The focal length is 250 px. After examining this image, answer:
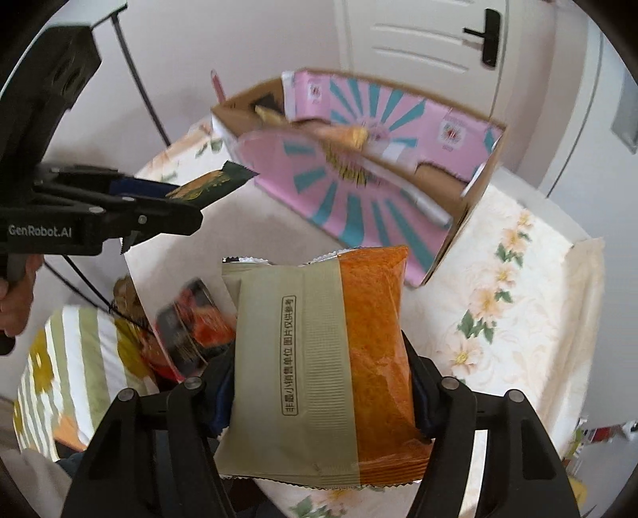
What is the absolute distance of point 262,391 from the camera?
0.225 ft

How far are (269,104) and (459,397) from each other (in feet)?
1.23

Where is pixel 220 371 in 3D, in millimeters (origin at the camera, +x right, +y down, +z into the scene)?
(-35, 35, 77)

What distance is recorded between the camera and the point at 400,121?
0.25 meters

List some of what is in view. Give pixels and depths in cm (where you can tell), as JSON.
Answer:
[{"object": "striped cushion", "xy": [72, 351]}, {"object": "floral cloth", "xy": [499, 299], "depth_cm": 18.1}]

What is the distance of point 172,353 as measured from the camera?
0.17 metres

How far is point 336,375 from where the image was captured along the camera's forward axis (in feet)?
0.22

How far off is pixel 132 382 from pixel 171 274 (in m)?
0.59

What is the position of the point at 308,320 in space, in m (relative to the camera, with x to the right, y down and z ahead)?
(-0.004, 0.016, 0.079)

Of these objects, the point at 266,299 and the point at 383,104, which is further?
the point at 383,104

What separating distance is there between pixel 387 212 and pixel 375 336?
109 mm

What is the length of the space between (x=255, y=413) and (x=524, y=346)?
0.733ft

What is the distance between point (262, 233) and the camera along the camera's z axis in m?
0.25

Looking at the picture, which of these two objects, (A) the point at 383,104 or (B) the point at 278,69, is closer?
(A) the point at 383,104

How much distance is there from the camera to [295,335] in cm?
7.6

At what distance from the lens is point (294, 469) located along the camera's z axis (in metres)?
0.05

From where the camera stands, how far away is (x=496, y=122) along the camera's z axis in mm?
163

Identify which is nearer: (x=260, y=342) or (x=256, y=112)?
(x=260, y=342)
